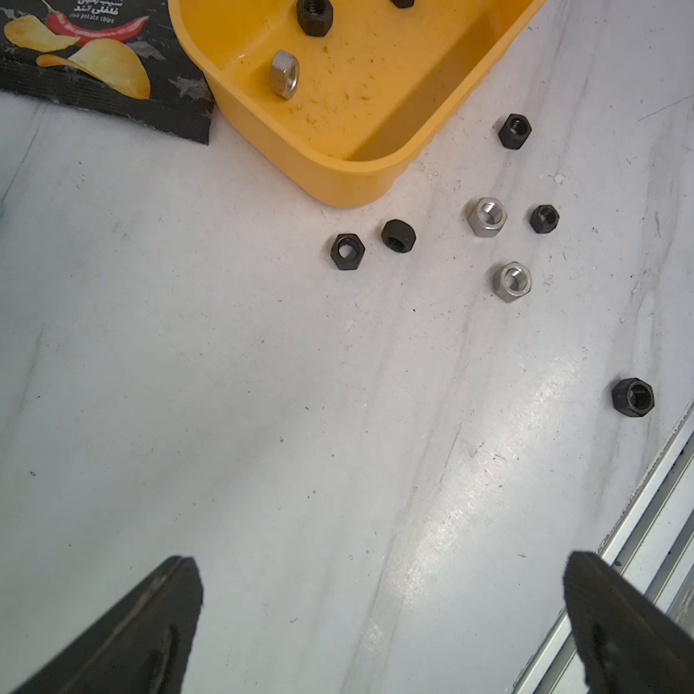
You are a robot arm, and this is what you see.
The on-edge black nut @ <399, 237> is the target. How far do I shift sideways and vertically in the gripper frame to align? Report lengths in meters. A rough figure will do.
The gripper should go 0.02m to the right and 0.03m up.
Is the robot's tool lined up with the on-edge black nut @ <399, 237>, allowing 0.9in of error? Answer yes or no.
no
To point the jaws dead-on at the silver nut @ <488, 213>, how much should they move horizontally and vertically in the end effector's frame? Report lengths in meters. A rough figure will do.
To center the silver nut @ <488, 213> on the tool axis, the gripper moves 0.09m to the right and 0.04m up.
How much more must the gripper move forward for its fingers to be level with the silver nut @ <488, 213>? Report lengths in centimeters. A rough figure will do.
24cm or so.
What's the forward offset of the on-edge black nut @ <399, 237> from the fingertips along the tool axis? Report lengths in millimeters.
Estimated 200mm.
